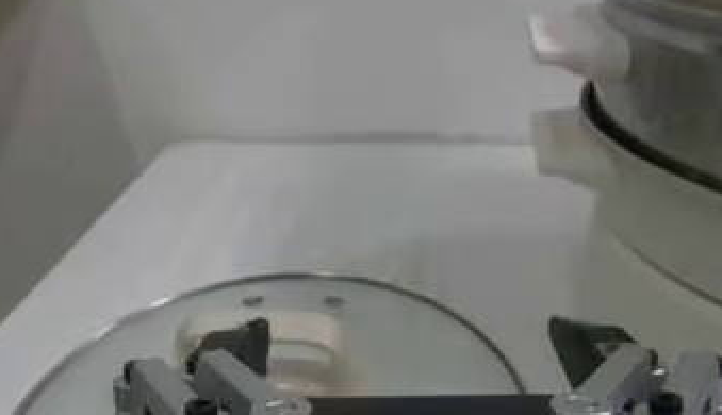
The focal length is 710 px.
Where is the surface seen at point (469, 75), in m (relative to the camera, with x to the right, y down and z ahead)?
(0.112, -0.136, 0.718)

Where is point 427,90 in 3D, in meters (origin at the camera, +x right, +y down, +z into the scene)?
(0.069, -0.123, 0.732)

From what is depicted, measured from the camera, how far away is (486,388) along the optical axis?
15.65 inches

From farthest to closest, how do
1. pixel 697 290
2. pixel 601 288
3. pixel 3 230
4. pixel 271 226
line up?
pixel 3 230 > pixel 271 226 > pixel 601 288 > pixel 697 290

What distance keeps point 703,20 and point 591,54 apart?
2.28 inches

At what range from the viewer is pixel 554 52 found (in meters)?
0.337

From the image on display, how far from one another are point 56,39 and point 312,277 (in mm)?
457

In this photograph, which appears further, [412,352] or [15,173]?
[15,173]

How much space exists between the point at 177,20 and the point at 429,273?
407 millimetres

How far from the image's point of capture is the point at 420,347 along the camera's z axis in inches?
16.99

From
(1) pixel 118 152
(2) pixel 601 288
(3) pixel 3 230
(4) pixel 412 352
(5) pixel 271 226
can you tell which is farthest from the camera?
(3) pixel 3 230

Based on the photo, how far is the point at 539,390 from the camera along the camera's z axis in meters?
0.408

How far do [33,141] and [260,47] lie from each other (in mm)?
308

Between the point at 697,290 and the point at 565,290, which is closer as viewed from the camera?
the point at 697,290

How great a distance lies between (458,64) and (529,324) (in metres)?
0.336

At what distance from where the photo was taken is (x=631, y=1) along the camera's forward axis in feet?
1.040

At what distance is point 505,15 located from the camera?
68.6 cm

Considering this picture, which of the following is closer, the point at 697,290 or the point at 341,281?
the point at 697,290

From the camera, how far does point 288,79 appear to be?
748 millimetres

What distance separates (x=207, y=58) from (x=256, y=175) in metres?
0.153

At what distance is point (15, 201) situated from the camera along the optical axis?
86.8 cm

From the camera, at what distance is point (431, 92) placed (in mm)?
732

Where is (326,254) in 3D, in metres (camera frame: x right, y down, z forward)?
(-0.027, 0.036, 0.556)
